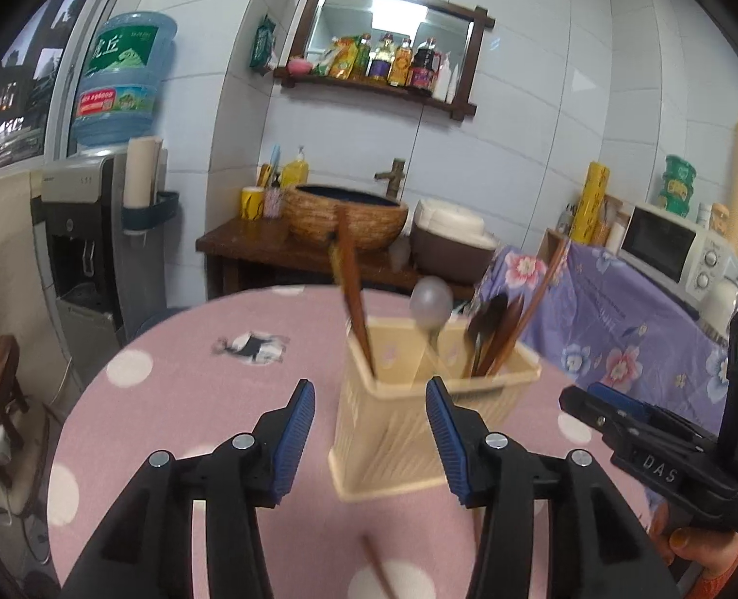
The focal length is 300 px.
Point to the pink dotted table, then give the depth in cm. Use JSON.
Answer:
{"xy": [186, 371], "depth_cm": 31.2}

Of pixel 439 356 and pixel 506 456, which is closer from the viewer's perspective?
pixel 506 456

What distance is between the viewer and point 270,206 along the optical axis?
98.4 centimetres

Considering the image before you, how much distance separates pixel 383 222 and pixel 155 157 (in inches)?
23.99

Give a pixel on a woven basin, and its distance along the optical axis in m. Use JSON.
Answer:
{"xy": [311, 215], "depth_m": 0.744}

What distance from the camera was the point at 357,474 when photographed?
0.670 feet

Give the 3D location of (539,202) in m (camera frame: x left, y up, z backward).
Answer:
(-0.753, 0.434, -1.113)

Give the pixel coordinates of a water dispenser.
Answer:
[93,215]

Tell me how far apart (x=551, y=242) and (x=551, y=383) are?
0.93m

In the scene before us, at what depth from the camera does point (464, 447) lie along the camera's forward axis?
78 millimetres

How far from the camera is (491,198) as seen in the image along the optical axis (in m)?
1.12

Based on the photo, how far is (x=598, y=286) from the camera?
2.652 ft

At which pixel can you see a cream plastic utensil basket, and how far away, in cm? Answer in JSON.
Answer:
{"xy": [418, 420], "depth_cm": 17.6}

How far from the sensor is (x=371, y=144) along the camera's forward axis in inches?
40.30

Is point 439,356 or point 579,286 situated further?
point 579,286

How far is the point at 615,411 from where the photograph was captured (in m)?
0.12

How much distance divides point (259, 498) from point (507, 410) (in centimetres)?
20.4

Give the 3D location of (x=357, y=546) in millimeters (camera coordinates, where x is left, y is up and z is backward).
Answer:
(10, -203, -183)

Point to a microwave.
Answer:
(680,254)

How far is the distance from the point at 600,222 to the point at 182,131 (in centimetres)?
151.3

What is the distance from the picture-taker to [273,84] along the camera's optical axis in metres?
0.89

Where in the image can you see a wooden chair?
(1, 386)

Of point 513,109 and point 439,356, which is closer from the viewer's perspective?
point 439,356
